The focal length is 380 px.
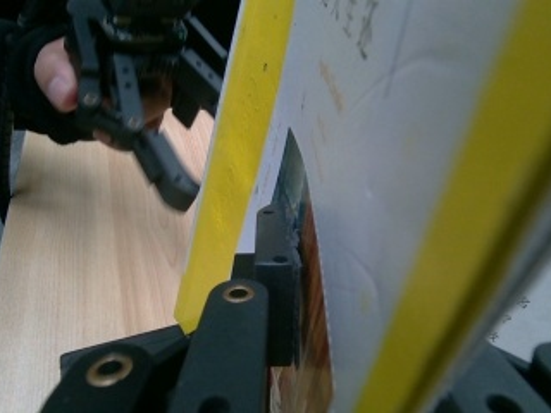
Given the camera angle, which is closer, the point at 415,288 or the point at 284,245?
the point at 415,288

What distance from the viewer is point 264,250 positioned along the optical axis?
0.084m

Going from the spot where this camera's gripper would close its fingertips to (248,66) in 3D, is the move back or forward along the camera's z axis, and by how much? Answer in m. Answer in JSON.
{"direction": "forward", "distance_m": 0.030}

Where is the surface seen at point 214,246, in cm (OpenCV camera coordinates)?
(-2.9, 1.9, 17.6)

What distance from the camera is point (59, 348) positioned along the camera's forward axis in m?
0.235

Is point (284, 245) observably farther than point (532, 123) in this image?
Yes

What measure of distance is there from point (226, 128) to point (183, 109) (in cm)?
11.5

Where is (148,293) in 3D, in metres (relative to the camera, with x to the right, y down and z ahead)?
(-0.096, 0.066, 0.283)

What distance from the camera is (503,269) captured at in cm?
3.9

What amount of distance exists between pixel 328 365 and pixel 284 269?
0.067ft

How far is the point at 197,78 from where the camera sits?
0.762ft

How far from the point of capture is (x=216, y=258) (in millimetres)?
175

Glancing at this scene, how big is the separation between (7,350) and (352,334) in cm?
25.2

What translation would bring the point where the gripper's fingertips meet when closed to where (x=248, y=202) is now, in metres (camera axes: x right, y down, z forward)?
(-0.019, -0.008, 0.037)

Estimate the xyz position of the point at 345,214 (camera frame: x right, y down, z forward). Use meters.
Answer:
(0.013, 0.001, 0.071)

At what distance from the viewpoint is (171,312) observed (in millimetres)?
274

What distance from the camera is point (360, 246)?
0.064 metres

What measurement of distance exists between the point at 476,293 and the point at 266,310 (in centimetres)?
3.7

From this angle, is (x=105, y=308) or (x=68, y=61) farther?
(x=105, y=308)

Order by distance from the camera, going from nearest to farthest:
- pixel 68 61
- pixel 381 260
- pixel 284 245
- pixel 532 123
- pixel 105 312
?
pixel 532 123 → pixel 381 260 → pixel 284 245 → pixel 68 61 → pixel 105 312

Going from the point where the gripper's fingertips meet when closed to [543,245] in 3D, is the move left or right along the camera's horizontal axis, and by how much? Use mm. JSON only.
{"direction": "right", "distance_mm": 18}

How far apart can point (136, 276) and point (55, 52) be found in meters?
0.165

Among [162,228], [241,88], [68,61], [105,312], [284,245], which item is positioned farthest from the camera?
[162,228]

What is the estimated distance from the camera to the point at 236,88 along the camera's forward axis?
151mm

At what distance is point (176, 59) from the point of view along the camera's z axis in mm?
228

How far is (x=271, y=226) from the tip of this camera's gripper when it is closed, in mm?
21

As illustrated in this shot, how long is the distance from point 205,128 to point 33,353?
0.360m
